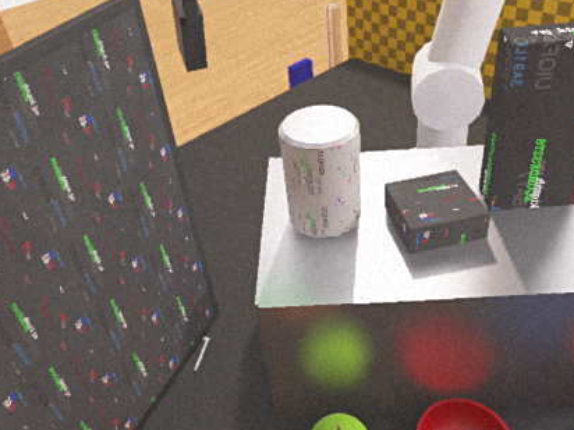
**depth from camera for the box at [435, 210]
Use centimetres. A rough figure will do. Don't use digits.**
fifty-one centimetres

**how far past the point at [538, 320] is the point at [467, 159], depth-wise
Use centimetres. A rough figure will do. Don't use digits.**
fourteen centimetres

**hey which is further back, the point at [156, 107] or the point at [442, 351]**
the point at [442, 351]

